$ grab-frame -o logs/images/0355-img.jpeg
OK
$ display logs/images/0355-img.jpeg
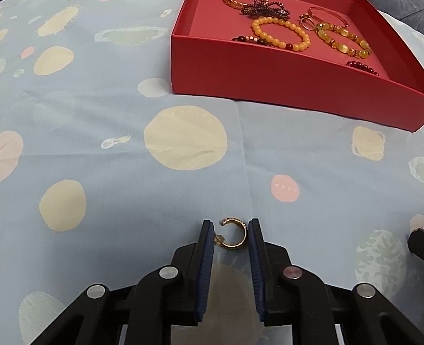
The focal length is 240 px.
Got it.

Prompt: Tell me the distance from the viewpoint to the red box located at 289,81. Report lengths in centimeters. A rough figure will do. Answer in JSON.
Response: {"estimate_cm": 15}

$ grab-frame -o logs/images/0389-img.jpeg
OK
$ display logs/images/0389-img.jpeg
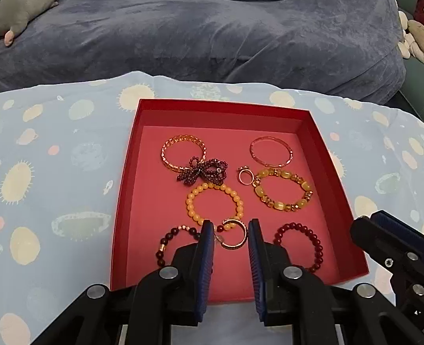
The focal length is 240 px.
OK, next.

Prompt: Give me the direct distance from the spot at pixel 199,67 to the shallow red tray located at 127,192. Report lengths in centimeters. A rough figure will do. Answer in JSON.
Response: {"estimate_cm": 66}

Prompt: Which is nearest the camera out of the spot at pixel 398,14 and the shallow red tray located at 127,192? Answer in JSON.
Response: {"estimate": "shallow red tray located at 127,192"}

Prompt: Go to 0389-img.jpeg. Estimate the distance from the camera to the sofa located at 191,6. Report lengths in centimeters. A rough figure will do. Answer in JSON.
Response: {"estimate_cm": 76}

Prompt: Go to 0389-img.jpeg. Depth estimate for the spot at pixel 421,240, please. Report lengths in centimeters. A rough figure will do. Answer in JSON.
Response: {"estimate_cm": 10}

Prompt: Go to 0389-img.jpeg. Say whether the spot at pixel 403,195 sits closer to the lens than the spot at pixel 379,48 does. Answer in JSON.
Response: {"estimate": true}

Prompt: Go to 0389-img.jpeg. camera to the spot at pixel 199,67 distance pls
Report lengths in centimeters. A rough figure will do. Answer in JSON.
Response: {"estimate_cm": 78}

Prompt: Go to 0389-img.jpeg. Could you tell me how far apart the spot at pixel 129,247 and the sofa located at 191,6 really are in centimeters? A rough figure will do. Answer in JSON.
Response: {"estimate_cm": 88}

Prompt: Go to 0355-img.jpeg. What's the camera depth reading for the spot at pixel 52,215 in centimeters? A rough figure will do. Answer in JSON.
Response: {"estimate_cm": 12}

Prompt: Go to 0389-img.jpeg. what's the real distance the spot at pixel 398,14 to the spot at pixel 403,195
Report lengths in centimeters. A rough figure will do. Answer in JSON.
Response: {"estimate_cm": 134}

